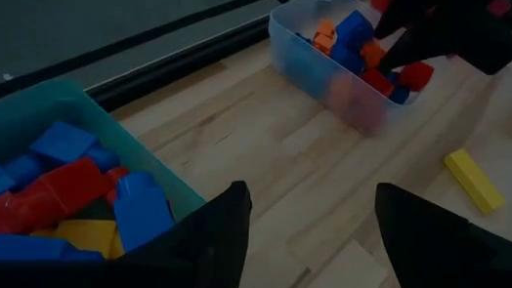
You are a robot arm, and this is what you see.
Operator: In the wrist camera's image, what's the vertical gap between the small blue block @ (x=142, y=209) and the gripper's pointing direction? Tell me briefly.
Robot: Looks like 54 millimetres down.
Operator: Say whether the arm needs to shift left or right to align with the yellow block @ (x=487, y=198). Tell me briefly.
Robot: The yellow block @ (x=487, y=198)? right.
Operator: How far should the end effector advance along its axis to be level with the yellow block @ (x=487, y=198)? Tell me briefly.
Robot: 194 millimetres along the approach axis.
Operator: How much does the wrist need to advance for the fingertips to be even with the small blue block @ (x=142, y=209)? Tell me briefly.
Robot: 80 millimetres or so.
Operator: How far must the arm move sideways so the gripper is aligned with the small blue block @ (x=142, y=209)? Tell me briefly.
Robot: Looks like 105 millimetres to the left.
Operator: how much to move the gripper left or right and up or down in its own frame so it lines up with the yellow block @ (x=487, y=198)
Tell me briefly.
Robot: Shift 197 millimetres to the right and 110 millimetres down.
